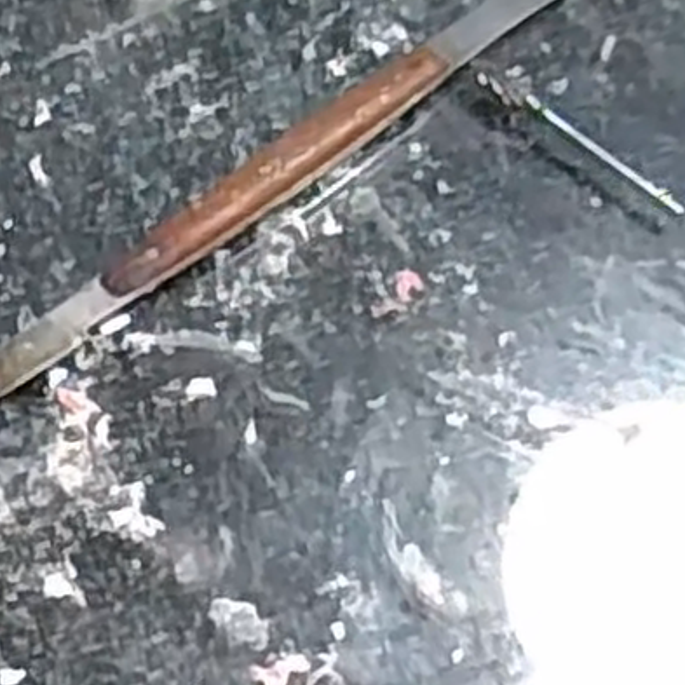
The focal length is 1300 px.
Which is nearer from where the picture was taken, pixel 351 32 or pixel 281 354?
pixel 281 354

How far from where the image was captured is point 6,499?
0.228m

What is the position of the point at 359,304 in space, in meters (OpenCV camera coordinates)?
(0.003, -0.007, 0.250)

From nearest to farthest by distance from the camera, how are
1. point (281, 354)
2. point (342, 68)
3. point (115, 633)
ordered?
point (115, 633) < point (281, 354) < point (342, 68)

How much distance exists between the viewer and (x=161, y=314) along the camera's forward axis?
0.808 ft

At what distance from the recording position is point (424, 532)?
23.2cm

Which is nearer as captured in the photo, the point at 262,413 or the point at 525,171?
the point at 262,413

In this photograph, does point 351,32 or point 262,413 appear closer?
point 262,413

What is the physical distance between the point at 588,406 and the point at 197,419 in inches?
2.82

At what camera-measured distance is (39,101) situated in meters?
0.265

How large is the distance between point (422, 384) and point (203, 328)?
43 millimetres

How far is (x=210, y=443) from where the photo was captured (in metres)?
0.236

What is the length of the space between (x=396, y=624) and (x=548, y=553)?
30 mm

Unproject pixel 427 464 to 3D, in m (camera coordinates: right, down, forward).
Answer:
(0.015, 0.022, 0.238)

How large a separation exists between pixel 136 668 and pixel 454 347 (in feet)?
0.271

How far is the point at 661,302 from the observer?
0.255 m

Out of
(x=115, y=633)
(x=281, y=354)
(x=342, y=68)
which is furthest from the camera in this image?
(x=342, y=68)

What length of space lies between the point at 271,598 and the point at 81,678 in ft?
0.115

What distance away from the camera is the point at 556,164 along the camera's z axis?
0.267m

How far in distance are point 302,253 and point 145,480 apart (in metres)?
0.055

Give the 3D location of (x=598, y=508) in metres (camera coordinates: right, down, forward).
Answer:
(0.045, 0.029, 0.235)

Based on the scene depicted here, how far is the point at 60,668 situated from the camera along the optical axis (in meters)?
0.218

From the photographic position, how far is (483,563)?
0.230 meters
